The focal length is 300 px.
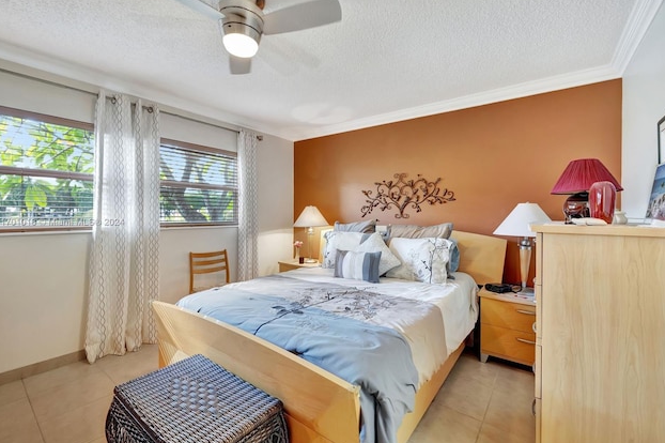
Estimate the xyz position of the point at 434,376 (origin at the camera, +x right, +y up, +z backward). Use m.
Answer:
(0.64, -0.97, -1.86)

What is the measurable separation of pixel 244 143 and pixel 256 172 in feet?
1.24

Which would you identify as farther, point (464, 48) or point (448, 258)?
point (448, 258)

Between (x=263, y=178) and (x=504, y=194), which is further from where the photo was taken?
(x=263, y=178)

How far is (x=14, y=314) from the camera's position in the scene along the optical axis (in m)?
2.20

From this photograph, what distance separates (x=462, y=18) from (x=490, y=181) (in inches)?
62.8

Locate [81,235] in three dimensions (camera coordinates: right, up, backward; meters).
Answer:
(-2.14, -0.12, -2.50)

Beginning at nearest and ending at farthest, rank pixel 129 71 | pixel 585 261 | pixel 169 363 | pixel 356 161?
pixel 585 261, pixel 169 363, pixel 129 71, pixel 356 161

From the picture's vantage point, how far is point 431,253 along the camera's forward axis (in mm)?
2534

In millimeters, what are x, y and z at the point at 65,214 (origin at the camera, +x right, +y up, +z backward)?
(-2218, 57, -2434)

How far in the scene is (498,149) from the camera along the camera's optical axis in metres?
2.89

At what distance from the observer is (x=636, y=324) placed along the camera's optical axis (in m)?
1.10

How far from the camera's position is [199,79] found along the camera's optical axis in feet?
8.63

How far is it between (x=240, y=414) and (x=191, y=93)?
2.89 meters

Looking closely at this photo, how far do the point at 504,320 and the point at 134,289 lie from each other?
3299mm

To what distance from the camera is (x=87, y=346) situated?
96.8 inches

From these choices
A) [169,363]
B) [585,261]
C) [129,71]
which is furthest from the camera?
[129,71]

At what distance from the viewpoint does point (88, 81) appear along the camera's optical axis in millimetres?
2501

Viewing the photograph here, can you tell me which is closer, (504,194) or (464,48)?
(464,48)

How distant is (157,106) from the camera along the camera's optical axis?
9.54 feet

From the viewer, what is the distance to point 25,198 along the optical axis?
88.3 inches

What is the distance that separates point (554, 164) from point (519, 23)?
1332 millimetres

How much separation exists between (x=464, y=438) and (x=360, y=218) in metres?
2.50
